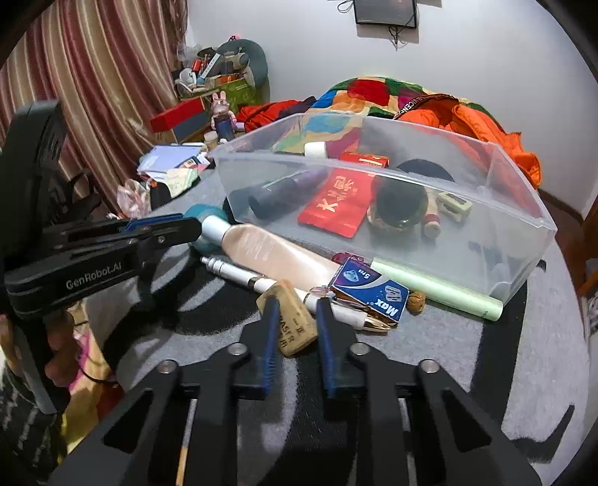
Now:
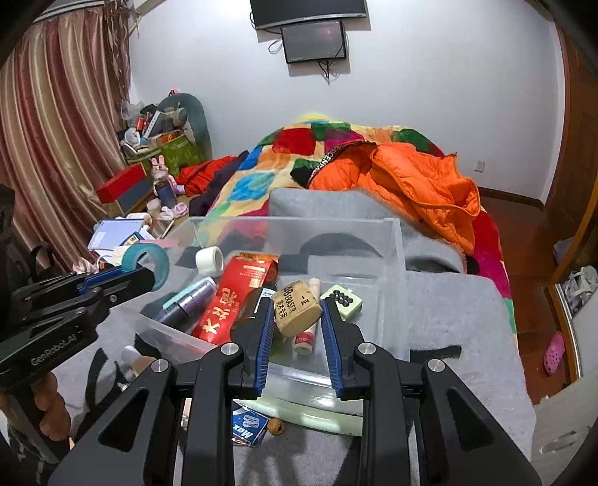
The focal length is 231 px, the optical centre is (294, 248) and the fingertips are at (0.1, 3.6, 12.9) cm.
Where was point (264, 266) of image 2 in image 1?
[381, 162]
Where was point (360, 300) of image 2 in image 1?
[471, 203]
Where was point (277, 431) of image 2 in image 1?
[419, 306]
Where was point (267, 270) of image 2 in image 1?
[384, 166]
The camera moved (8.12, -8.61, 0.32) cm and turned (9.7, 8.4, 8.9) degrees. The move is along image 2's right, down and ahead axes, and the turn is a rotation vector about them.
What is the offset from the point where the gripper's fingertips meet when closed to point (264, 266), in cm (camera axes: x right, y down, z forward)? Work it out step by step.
In image 1: (381, 162)
Lens distortion: too large to triangulate
Depth ≈ 25.5 cm
Right of the camera = (x − centre x) × depth ÷ focal length = (264 − 294) × 25.5 ÷ 231 = -3.3 cm
Down from the camera = (y − centre y) × depth ÷ focal length = (266 − 248) × 25.5 ÷ 231 = 2.0 cm
Offset = (right, down, depth) − fingertips = (-3.3, 2.0, 25.5) − (0.1, 3.6, 12.9) = (-3.4, -1.6, 12.6) cm
If I closed now, would that point be between the fingertips? no
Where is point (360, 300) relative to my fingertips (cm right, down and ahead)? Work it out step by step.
In image 1: (471, 203)
Lens distortion: too large to triangulate
Depth ≈ 20.7 cm
Right of the camera ≈ 6.2 cm
Down from the camera ≈ 4.9 cm
Offset = (right, down, depth) − fingertips = (6.2, 4.9, 20.7) − (0.1, 3.6, 12.9) = (6.1, 1.3, 7.8) cm
If I closed now, would that point be between the fingertips? no
